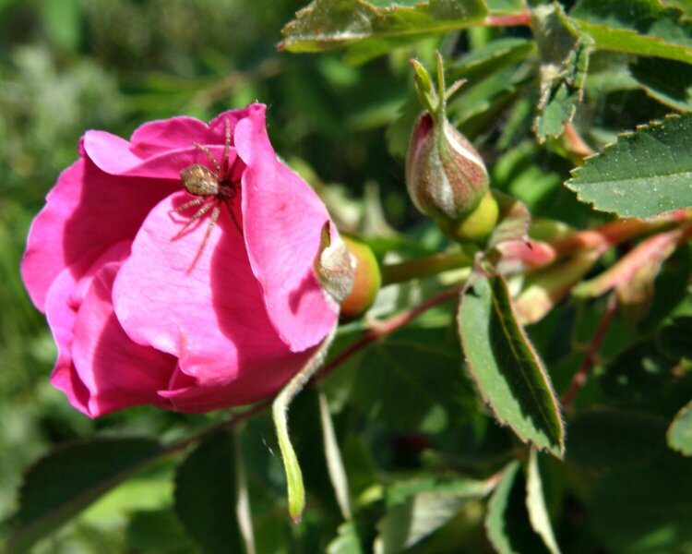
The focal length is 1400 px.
does the point at <554, 249> sit closer to the lens than the red rose bud at pixel <445, 165> does
(A) Yes
(B) No
B
Let me check the distance from the red rose bud at pixel <445, 165> to the spider at pixel <209, 191>. Use cm. No need to be exact.
3 cm
Give the depth of the rose bud at pixel <183, 267> relative to the camera.
(A) 25 cm
(B) 15 cm
B
Between the green leaf at pixel <507, 365> and the pink petal at pixel <283, 238>, what's the distance?
(A) 3 cm
(B) 5 cm
(C) 8 cm
(D) 2 cm
A
Check: the spider nearer than 6.3 cm to camera?
(A) Yes
(B) No
B
Compute the norm of the vector from the rose bud at pixel <183, 267> to the point at <540, 393>.
(A) 6 cm
(B) 4 cm
B
